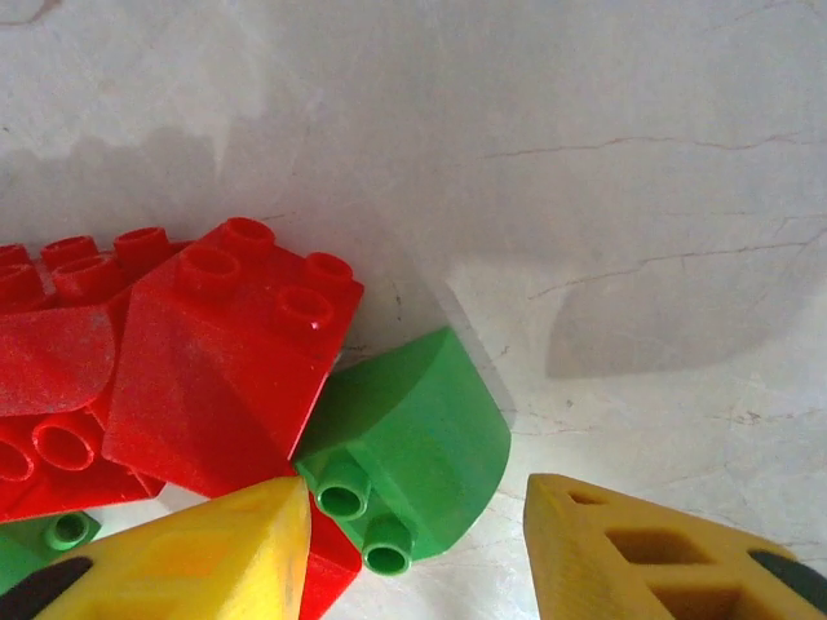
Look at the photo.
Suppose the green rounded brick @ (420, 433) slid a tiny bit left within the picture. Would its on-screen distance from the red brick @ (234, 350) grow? no
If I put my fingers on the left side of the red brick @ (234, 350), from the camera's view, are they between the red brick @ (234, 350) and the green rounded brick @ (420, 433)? no
